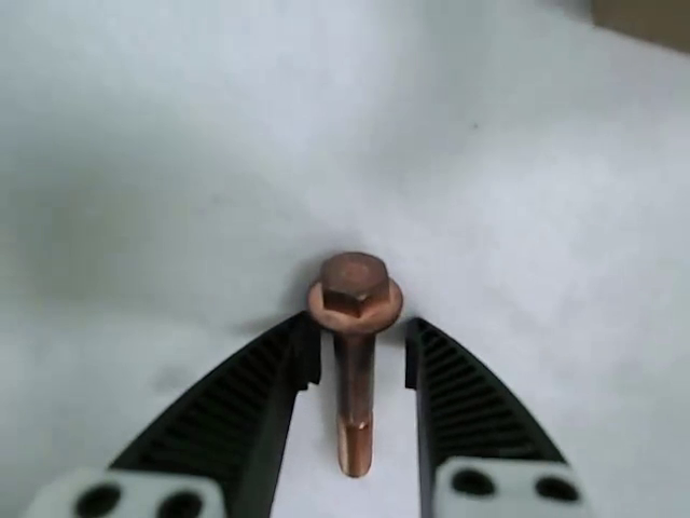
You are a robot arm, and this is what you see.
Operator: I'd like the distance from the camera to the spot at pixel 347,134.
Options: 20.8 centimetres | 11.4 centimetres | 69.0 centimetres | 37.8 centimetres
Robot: 11.4 centimetres
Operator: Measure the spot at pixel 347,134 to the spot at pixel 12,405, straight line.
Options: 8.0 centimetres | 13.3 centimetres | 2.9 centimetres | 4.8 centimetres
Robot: 13.3 centimetres
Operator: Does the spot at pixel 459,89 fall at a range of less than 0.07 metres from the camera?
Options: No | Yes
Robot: No
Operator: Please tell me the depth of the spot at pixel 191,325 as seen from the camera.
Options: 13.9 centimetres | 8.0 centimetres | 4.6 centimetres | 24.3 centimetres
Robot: 13.9 centimetres
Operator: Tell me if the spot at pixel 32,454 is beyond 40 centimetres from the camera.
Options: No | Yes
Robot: No
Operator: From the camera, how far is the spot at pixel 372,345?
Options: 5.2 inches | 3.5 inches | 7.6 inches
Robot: 5.2 inches
